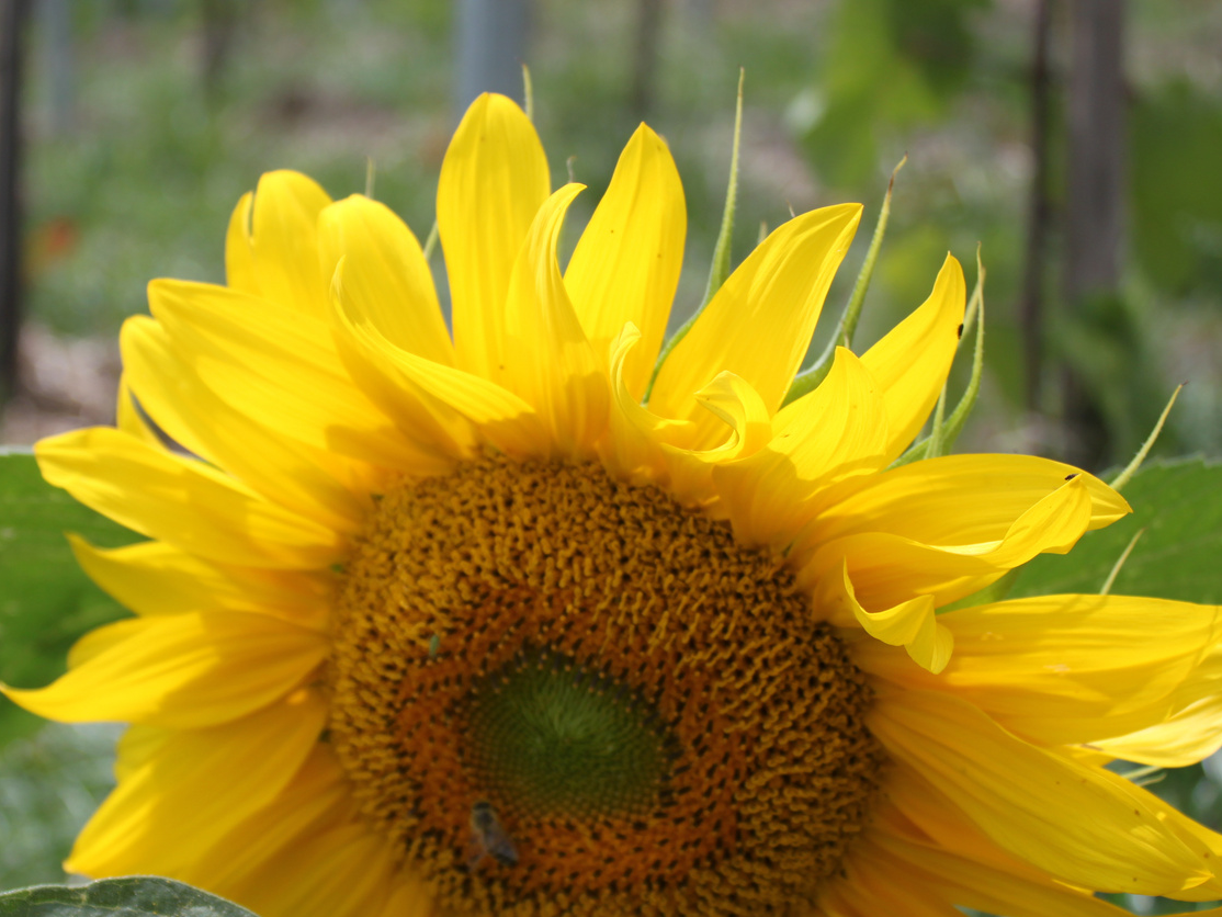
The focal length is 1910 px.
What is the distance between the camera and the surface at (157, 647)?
Its depth is about 0.366 m.

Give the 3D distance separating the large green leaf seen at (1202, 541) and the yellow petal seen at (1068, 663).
Somewhere around 0.073 m.

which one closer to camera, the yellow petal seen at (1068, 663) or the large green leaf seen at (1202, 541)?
The yellow petal, I think.

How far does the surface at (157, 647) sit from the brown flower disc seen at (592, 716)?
Around 0.085 m.

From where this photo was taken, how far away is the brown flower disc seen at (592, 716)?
Depth: 0.350 m.

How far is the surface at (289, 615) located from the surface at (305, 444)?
Just about 0.037 m.

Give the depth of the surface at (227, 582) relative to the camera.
About 0.365 m from the camera.

